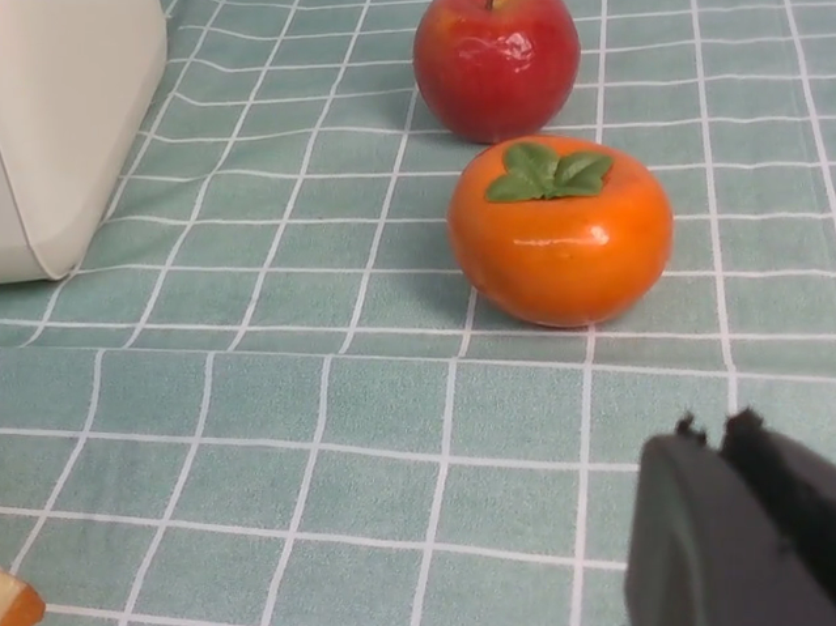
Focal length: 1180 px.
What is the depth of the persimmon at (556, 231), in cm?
44.2
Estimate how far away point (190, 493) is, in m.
0.44
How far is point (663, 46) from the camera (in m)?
0.64
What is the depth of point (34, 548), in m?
0.43
